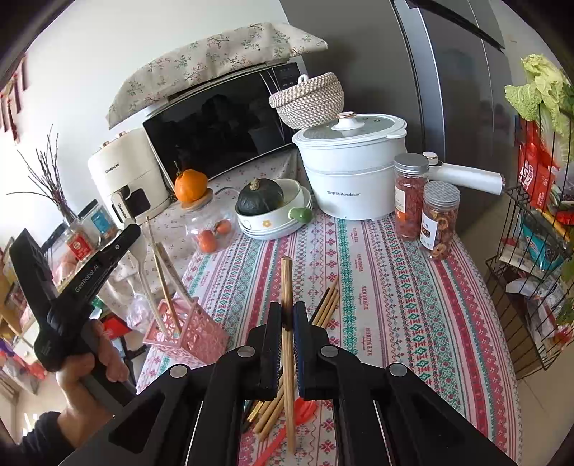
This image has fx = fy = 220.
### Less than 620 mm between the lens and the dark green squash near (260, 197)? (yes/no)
Yes.

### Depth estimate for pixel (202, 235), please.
It's 50.1 cm away.

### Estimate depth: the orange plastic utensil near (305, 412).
Approximately 20.5 cm.

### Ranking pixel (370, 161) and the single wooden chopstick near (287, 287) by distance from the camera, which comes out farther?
I'd go with pixel (370, 161).

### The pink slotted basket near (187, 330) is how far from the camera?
Its depth is about 23.5 cm.

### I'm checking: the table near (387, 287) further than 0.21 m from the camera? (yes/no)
Yes.

